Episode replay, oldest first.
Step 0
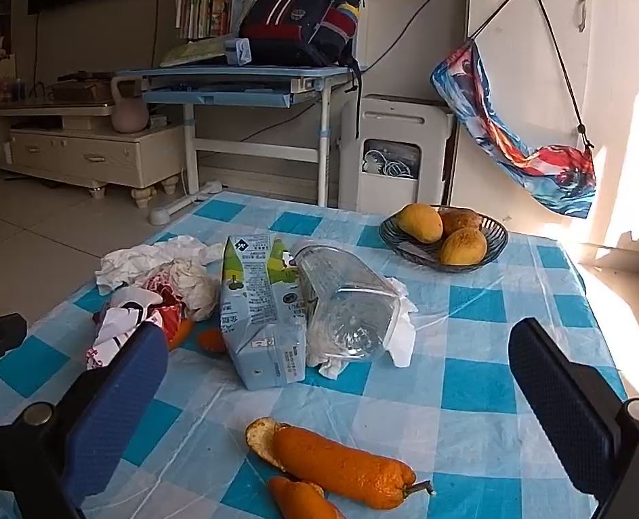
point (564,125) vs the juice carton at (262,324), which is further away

Point (564,125)

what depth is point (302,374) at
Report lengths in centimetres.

28.3 cm

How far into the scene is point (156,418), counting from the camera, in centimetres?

25.1 cm

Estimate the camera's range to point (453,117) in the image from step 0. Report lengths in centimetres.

123.3 cm

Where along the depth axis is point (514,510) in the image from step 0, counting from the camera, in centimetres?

18.7 cm

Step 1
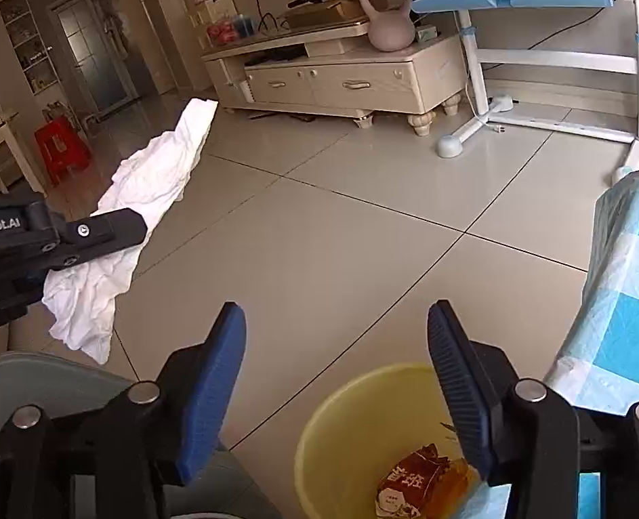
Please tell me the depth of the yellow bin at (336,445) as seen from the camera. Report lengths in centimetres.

44.8 cm

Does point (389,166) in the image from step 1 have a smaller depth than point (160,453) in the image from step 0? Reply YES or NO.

NO

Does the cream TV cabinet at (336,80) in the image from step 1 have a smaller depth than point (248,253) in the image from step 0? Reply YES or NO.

NO

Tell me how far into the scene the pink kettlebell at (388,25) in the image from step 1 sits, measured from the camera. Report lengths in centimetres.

121.6 cm

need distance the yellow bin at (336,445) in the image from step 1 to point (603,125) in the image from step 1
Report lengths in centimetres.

125.2 cm

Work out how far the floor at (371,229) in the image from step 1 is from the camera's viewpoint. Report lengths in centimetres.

108.8 cm

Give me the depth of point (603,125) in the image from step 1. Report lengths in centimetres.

105.9 cm

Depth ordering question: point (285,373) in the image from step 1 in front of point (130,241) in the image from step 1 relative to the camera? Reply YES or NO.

NO

